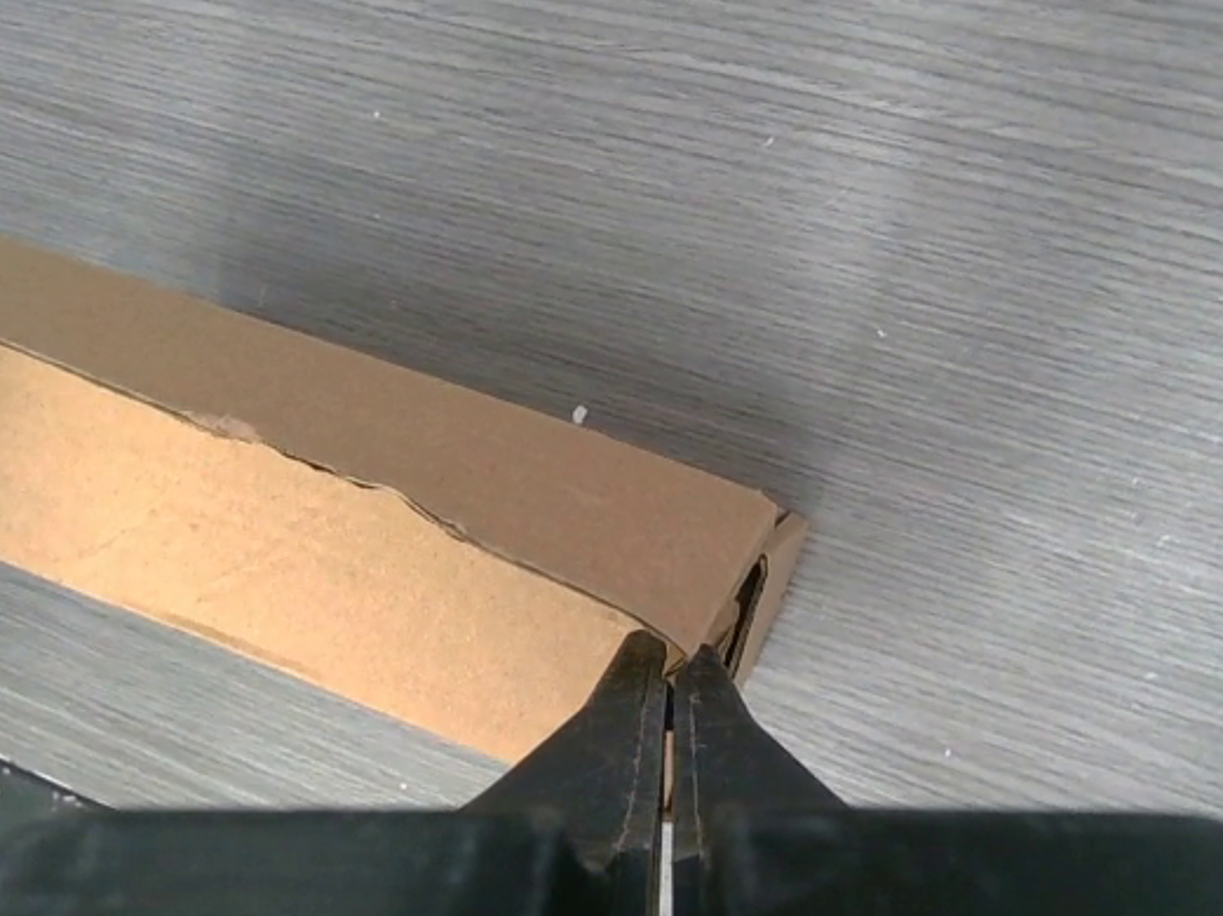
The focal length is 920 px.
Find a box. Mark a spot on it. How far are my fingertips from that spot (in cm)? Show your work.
Where the fingertips would meet: pixel (669, 662), depth ≈ 14.9 cm
Box: pixel (435, 550), depth ≈ 15.9 cm
Ahead = object depth - fingertip depth = 15.9 - 14.9 = 1.0 cm
Right of the fingertips ≈ -4.1 cm
Down from the fingertips ≈ -1.8 cm
Total distance = sqrt(ahead^2 + right^2 + down^2) = sqrt(1.0^2 + (-4.1)^2 + (-1.8)^2) = 4.6 cm
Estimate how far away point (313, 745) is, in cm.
29.8
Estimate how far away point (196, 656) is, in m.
0.302
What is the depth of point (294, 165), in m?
0.253
